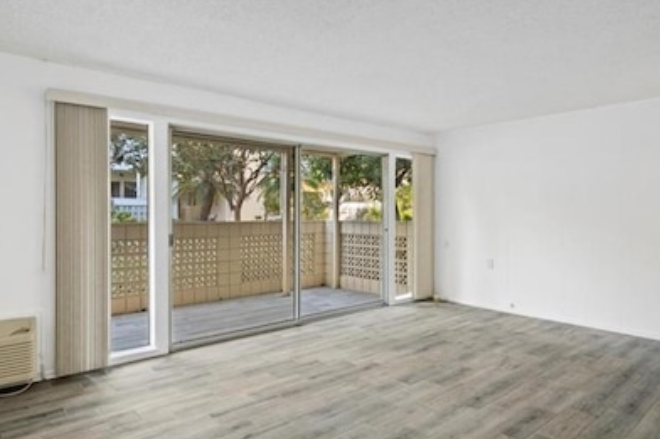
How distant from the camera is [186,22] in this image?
254 cm

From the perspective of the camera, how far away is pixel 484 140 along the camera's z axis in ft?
18.4

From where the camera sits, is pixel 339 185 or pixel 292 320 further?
pixel 339 185

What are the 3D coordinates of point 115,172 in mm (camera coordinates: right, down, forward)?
(-2383, -527, 4749)

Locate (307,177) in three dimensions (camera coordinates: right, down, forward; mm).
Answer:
(-386, -701, 7126)

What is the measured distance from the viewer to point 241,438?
2.37m

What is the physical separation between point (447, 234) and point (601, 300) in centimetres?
200

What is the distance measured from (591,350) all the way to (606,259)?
3.77 feet

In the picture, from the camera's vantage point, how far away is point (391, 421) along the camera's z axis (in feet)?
8.45

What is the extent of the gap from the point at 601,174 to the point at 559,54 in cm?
208

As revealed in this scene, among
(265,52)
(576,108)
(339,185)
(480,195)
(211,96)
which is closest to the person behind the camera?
(265,52)

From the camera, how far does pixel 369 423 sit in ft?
8.37

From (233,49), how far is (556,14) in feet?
6.55

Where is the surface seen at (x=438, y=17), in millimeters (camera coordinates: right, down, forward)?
(617, -1158, 2481)

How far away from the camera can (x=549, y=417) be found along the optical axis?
2.63 metres

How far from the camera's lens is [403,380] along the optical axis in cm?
318

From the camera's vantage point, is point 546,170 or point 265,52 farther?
point 546,170

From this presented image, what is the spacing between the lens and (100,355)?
3.34 meters

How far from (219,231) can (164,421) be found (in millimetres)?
3772

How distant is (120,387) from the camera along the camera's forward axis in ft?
9.97

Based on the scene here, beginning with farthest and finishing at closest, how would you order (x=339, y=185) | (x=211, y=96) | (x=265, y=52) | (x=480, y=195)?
1. (x=339, y=185)
2. (x=480, y=195)
3. (x=211, y=96)
4. (x=265, y=52)

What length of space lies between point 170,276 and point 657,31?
3.95 meters

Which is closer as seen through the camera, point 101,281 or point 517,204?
point 101,281
